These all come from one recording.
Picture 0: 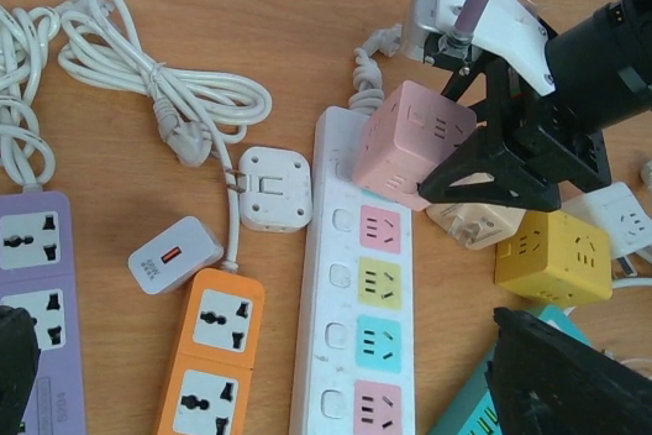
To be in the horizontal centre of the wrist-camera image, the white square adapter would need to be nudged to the right.
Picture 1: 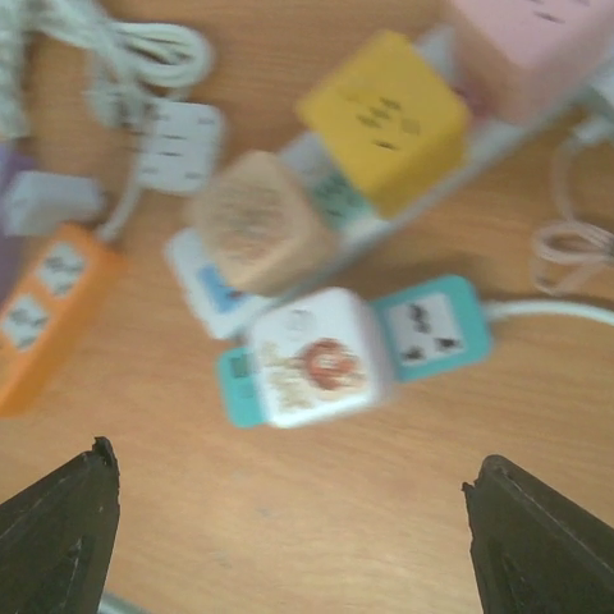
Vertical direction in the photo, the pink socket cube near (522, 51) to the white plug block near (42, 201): down.
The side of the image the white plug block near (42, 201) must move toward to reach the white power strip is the right.
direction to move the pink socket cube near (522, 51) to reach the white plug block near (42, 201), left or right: left
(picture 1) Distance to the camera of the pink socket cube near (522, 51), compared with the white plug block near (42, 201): closer.
